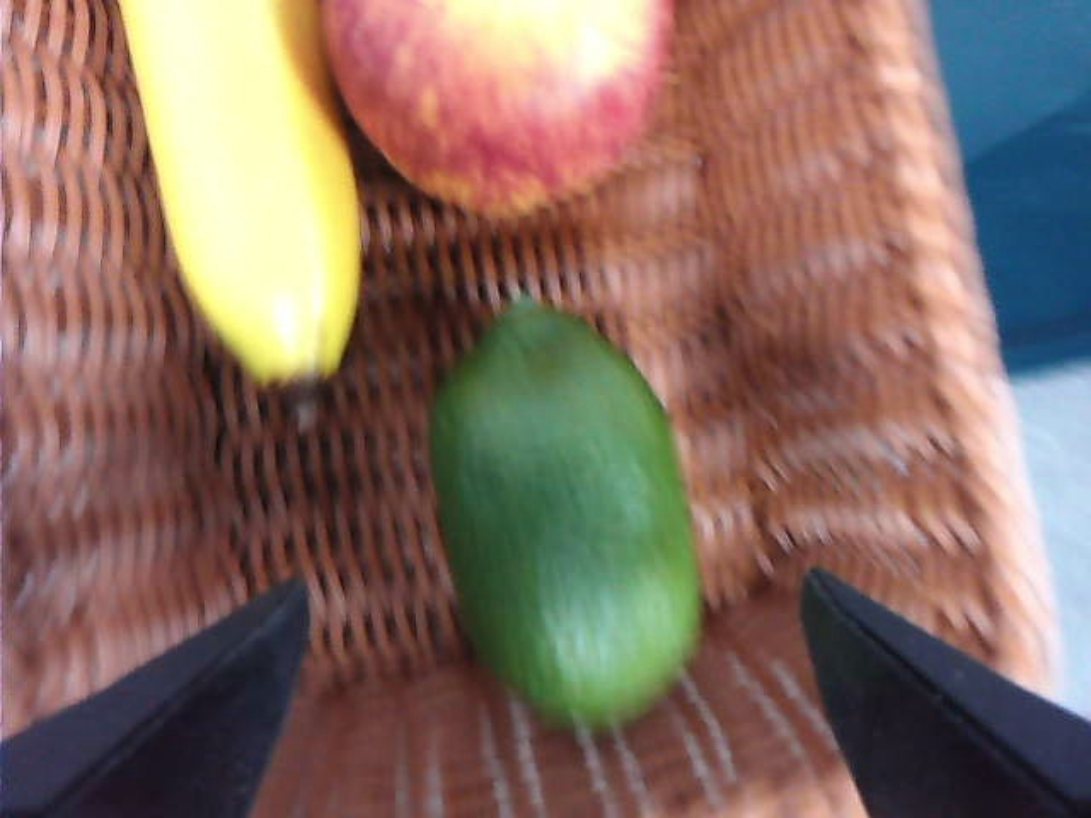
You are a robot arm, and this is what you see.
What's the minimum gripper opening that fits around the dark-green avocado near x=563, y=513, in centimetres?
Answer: 5.0 cm
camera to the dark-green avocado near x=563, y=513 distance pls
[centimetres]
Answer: 14.3 cm
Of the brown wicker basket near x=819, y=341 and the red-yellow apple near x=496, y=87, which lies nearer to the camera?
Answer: the red-yellow apple
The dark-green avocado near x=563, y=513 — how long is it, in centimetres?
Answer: 8.8 cm
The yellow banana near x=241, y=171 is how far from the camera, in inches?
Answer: 6.0 in
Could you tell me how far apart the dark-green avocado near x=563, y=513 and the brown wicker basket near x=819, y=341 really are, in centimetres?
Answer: 7.7 cm
